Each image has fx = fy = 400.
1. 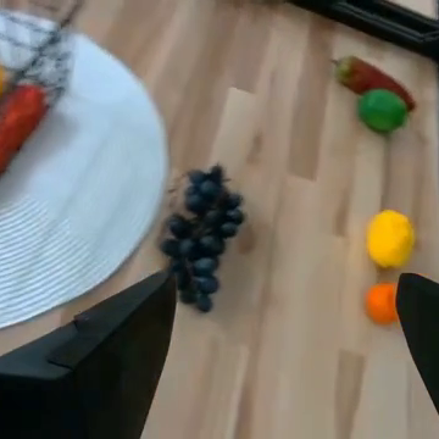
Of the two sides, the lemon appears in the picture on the right.
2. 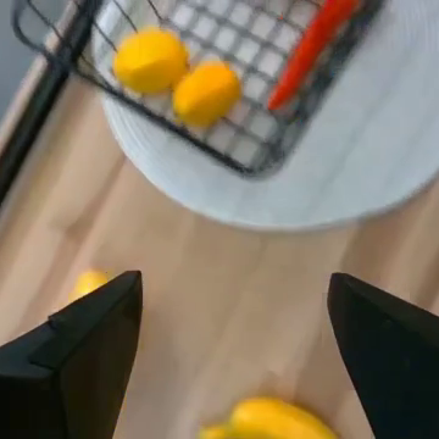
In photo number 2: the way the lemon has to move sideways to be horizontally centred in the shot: right.
